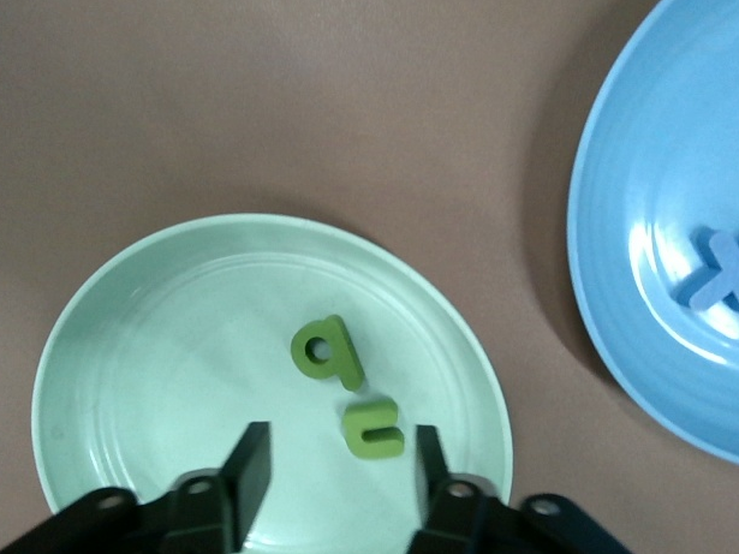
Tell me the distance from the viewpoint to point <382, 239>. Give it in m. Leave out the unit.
0.194
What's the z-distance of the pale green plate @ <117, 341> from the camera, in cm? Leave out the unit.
19.8
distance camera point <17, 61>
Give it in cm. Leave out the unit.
19.4
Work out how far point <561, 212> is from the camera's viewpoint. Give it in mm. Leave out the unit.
186
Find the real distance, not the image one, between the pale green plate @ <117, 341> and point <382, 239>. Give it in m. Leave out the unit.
0.121
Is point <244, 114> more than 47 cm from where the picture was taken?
No.
